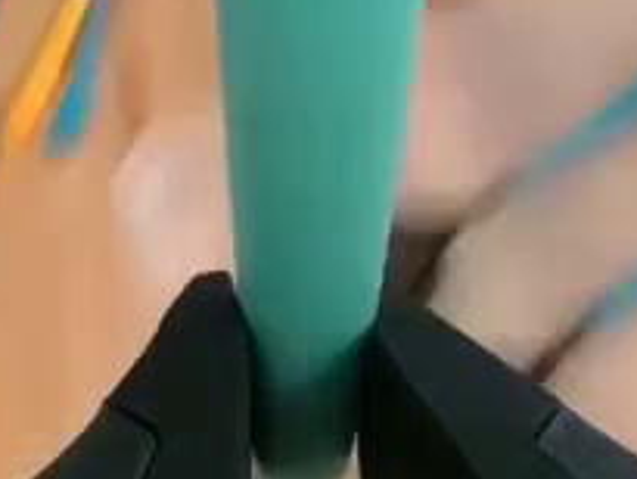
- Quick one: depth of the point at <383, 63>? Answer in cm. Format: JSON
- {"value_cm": 7.2}
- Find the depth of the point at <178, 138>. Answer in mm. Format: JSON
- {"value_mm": 466}
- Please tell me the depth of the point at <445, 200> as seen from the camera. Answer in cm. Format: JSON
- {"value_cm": 41.1}
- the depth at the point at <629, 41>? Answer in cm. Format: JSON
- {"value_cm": 42.5}
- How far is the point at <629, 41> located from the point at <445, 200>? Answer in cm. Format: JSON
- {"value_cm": 10.3}
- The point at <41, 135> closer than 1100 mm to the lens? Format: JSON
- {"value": true}
